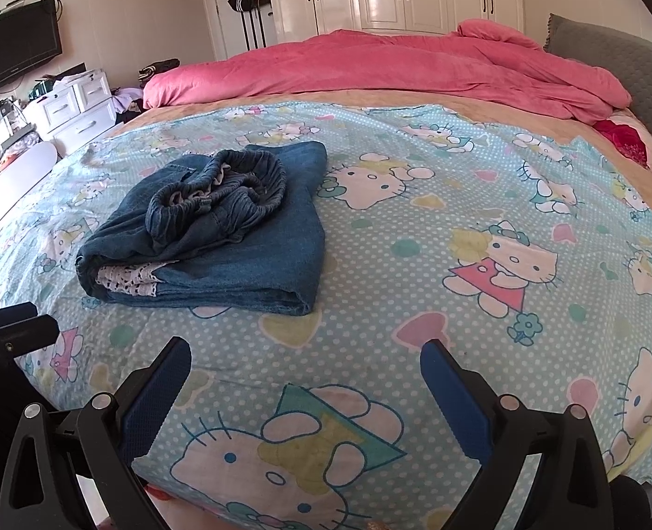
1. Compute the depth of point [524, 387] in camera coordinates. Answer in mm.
117 mm.
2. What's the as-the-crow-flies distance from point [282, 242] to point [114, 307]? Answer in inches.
Looks like 5.8 in.
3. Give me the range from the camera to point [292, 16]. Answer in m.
The camera is 1.876 m from point [292, 16].
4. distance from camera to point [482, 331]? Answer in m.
Roughly 0.145 m from the viewpoint.
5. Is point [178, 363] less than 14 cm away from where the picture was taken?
yep
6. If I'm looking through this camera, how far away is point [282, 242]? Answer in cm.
I'd say 20.4 cm.
